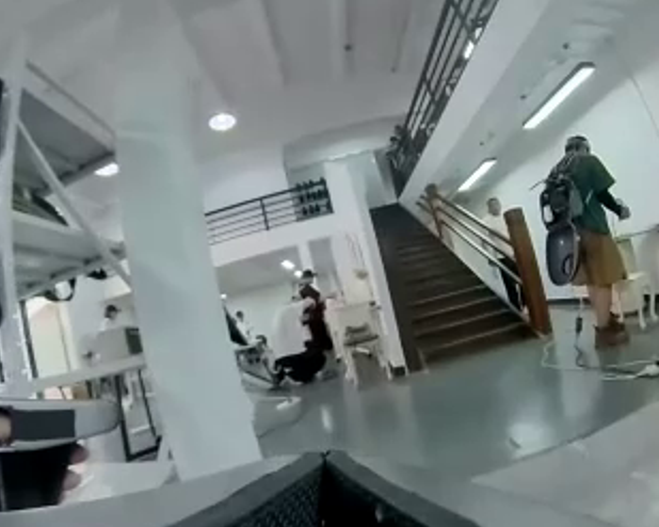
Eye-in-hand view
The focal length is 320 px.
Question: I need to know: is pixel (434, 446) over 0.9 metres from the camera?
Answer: Yes

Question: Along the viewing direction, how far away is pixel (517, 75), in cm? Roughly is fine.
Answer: The depth is 256 centimetres.

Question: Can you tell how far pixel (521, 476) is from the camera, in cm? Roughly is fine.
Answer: Estimated at 95 centimetres.

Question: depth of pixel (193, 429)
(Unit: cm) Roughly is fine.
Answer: Roughly 86 centimetres from the viewpoint.

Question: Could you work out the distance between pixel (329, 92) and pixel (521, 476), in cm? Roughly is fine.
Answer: It comes to 780 centimetres.

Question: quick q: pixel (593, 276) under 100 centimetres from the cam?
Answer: No

